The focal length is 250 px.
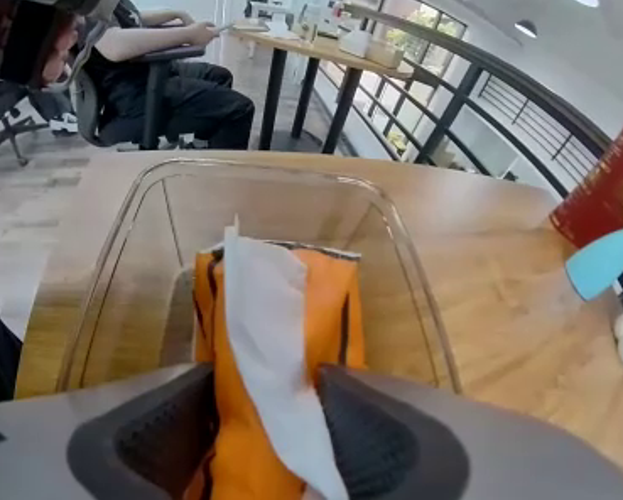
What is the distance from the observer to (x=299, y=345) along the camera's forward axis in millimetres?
104

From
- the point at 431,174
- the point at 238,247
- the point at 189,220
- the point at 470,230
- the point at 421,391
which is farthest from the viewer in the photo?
the point at 431,174

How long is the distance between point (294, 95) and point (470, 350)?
261.4 cm

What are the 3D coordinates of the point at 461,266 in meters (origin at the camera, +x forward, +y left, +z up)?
(0.287, -0.176, -0.019)

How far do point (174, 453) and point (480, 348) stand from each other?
264 mm

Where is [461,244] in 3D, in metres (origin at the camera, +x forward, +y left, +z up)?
(0.311, -0.191, 0.006)

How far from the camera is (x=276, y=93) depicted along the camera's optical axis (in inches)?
49.16

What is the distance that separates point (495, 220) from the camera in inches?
14.89

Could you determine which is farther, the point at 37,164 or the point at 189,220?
the point at 37,164

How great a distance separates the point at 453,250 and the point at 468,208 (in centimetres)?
11.9

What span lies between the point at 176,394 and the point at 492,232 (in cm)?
42.8

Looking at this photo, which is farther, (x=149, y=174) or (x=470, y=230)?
(x=470, y=230)

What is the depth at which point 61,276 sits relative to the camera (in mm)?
147

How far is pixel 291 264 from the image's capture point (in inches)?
4.42

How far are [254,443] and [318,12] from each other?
1.250 meters

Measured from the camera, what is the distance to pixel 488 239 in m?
0.339

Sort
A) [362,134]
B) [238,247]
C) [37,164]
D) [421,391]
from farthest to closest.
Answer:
[362,134] → [37,164] → [238,247] → [421,391]

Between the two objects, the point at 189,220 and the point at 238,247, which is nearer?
the point at 238,247

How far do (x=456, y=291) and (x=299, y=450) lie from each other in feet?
0.764

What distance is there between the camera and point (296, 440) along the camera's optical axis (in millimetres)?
93

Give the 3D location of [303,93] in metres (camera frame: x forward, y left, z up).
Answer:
(1.554, 0.026, 1.046)

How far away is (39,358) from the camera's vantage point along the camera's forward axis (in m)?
0.110

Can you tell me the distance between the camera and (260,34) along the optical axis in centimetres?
83.5
